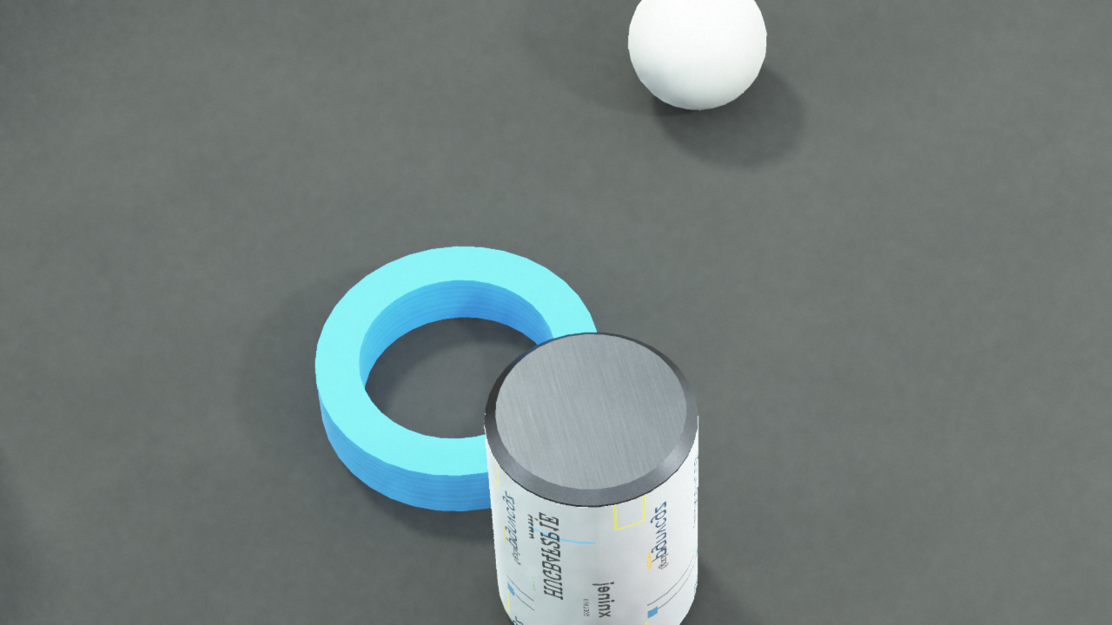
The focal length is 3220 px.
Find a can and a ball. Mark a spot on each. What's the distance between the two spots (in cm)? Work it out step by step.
Can: at (593, 483), depth ≈ 109.4 cm
Ball: at (697, 49), depth ≈ 129.7 cm
Gap across the image ≈ 17.0 cm
Depth gap = 129.7 − 109.4 = 20.3 cm
Straight-line distance = √(gap across the image² + depth gap²) = √(17.0² + 20.3²) = 26.5 cm
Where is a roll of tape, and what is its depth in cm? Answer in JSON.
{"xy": [406, 309], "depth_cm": 126.3}
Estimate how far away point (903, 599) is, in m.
1.191
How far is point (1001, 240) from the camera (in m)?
1.292
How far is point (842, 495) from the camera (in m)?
1.220
